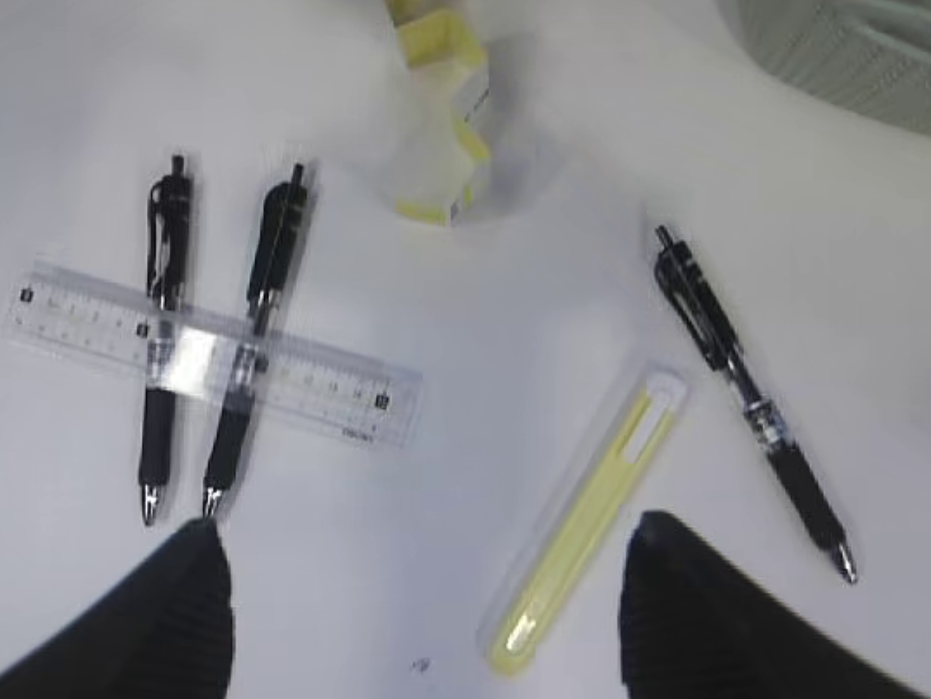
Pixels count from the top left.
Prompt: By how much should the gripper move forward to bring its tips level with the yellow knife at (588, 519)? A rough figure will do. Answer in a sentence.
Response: Moving straight along its axis, the tool tip reaches the level of the yellow knife at (588, 519) after 17 cm.

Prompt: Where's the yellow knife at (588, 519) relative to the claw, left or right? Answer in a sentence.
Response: In this image, the yellow knife at (588, 519) sits on the gripper's right.

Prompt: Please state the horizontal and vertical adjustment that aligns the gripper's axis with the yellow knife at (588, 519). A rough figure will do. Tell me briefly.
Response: Go 7 cm to the right and 11 cm down.

